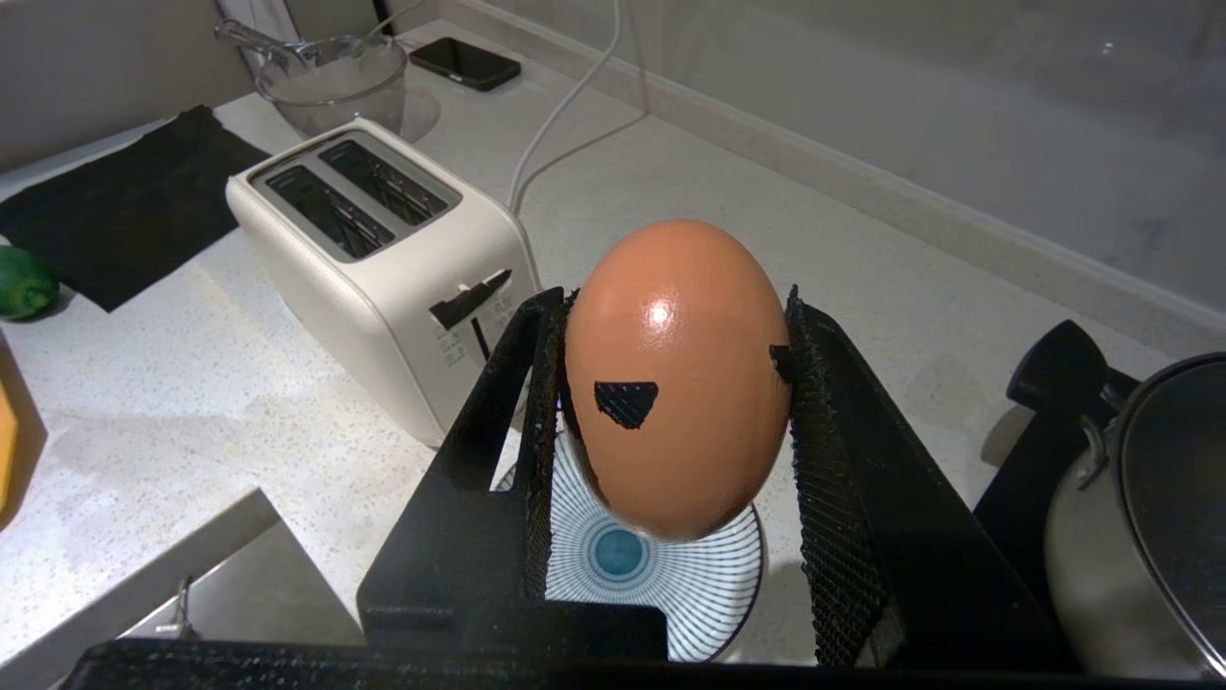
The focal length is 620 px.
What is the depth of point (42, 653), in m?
0.394
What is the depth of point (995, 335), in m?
0.532
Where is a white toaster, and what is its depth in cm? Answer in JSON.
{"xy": [394, 252], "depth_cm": 37.4}
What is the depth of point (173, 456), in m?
0.471
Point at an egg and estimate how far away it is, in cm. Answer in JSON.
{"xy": [674, 324], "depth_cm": 9.5}
